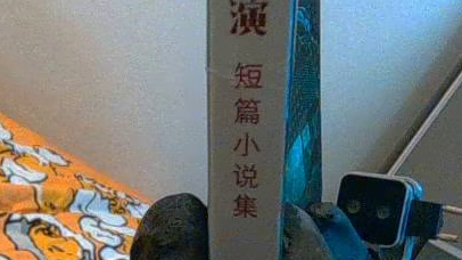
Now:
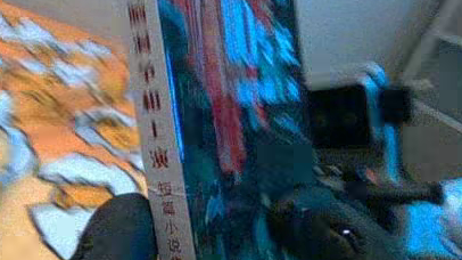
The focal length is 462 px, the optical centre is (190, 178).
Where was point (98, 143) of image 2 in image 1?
[29, 250]
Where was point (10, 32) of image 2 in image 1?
out of view
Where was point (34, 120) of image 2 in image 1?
out of view
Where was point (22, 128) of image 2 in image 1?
out of view
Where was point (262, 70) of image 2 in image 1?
moved
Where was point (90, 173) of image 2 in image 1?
out of view
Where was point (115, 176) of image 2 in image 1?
out of view
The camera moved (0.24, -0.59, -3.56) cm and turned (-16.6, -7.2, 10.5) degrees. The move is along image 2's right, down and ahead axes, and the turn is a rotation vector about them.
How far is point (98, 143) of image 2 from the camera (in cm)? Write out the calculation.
Match in image 1: (29, 250)
Lens distortion: small
With the camera's turn undone = (29, 250) rotated by (16.6, 7.2, -10.5) degrees = (96, 137)
Shift in y = 137 − 143 = -6 px, too small to triangulate
Estimated depth ≈ 77.5 cm
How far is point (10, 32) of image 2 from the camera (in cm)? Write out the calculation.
Match in image 1: out of view, so can't triangulate
Estimated depth ≈ 110.0 cm
